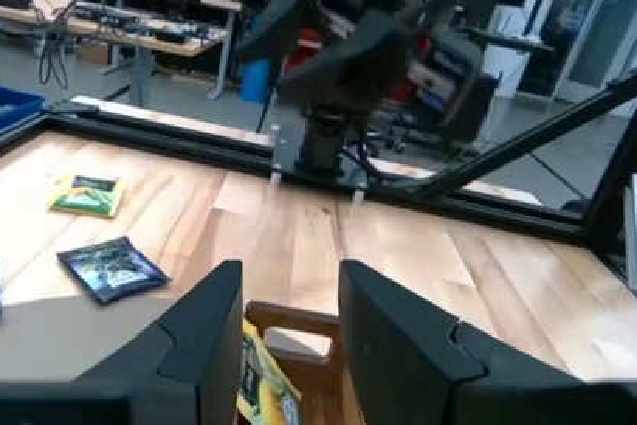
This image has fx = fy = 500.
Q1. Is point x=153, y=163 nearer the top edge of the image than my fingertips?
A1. Yes.

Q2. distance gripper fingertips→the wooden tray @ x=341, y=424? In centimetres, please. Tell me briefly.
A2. About 20.7 centimetres straight-line.

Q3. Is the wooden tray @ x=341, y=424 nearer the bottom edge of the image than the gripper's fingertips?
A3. Yes.

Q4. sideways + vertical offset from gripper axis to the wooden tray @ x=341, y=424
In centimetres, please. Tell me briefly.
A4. You'd move 4.2 centimetres to the right and 16.0 centimetres down.

